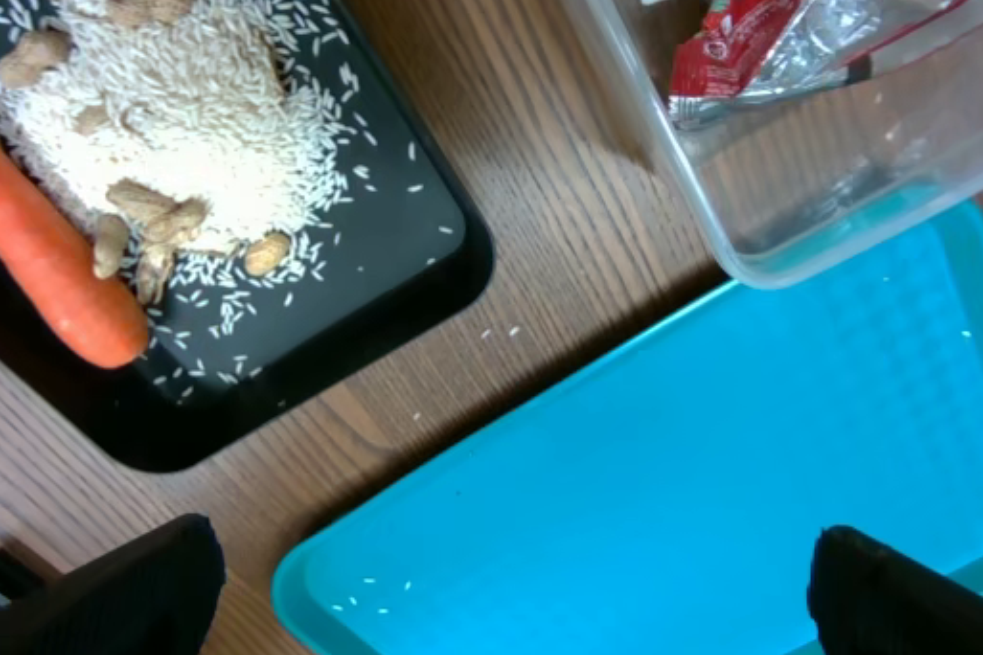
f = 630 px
| the red wrapper at (729, 39) camera distance | 21.2 cm. |
| the carrot at (18, 232) vs the black tray at (382, 288) gripper proximity | The black tray. |
| sideways offset of the red wrapper at (729, 39) from fingertips | Right by 7.3 cm. |
| Up/down (gripper camera) from the gripper axis to the red wrapper at (729, 39) | Up. |
